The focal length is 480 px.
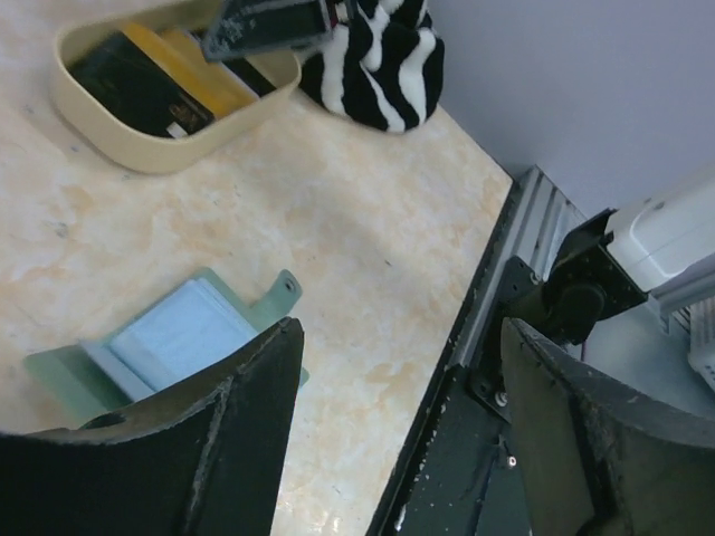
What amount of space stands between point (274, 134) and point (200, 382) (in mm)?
369

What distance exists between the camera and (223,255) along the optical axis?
0.353m

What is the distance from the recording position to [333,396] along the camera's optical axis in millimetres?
346

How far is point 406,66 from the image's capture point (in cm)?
51.9

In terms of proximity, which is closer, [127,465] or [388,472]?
[127,465]

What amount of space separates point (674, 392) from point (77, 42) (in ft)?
2.415

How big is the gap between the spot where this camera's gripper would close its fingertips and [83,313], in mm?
218

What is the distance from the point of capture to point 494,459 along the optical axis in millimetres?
391

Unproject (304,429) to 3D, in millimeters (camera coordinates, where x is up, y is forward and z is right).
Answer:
(-107, 324, -34)

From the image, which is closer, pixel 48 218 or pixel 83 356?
pixel 83 356

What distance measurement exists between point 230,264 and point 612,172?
0.555 meters

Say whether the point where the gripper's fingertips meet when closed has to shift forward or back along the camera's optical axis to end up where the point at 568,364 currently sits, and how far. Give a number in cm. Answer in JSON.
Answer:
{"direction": "back", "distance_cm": 4.9}

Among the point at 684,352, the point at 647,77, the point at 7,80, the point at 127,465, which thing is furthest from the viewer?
the point at 684,352

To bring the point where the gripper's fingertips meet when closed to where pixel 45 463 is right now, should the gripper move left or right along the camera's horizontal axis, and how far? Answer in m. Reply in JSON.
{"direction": "left", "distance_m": 0.042}

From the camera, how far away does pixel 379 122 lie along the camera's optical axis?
0.507m

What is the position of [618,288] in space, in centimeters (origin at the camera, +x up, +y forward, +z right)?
(-1.6, 36.1, 20.5)

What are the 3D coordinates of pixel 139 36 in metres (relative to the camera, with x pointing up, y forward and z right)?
(0.165, 0.355, -0.154)

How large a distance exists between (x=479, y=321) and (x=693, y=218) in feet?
0.671

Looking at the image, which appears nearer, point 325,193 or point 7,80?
point 7,80

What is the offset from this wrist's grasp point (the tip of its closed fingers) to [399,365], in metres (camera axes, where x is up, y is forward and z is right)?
(-0.060, 0.242, 0.021)

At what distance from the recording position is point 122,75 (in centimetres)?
34.2

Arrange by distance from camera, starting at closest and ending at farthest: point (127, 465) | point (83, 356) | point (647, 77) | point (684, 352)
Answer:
point (127, 465) → point (83, 356) → point (647, 77) → point (684, 352)

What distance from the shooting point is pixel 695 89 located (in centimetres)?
54.8

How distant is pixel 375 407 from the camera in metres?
0.362

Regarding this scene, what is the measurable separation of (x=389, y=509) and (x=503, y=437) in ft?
0.426

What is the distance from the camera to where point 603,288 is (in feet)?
1.204

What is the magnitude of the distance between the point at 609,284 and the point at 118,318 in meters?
0.346
